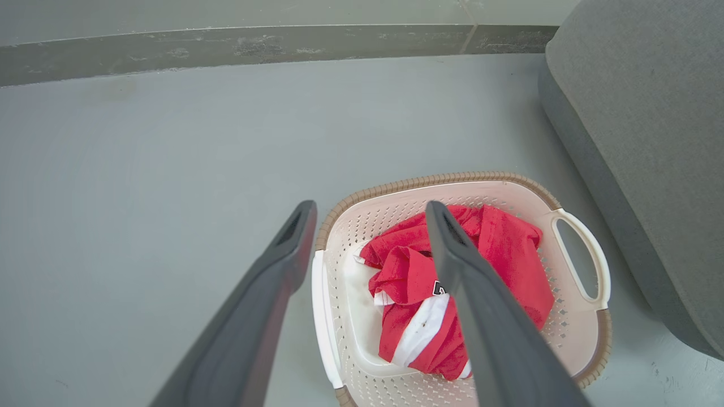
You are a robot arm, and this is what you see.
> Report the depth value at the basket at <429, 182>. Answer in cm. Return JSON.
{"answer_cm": 30.8}
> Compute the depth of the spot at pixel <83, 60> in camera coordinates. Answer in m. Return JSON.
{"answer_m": 0.426}
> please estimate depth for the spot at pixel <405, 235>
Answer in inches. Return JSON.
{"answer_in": 13.6}
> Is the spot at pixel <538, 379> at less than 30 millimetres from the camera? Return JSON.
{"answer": false}
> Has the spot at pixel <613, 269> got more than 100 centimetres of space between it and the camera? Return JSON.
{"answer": false}
